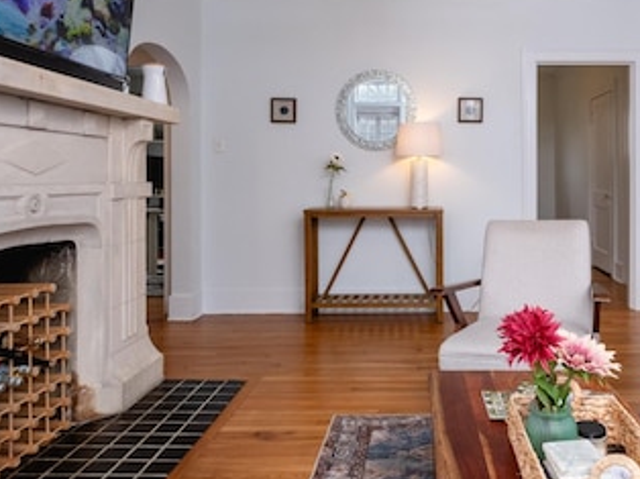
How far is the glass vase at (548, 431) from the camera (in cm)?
141.6
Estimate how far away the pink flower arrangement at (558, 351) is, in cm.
140.6
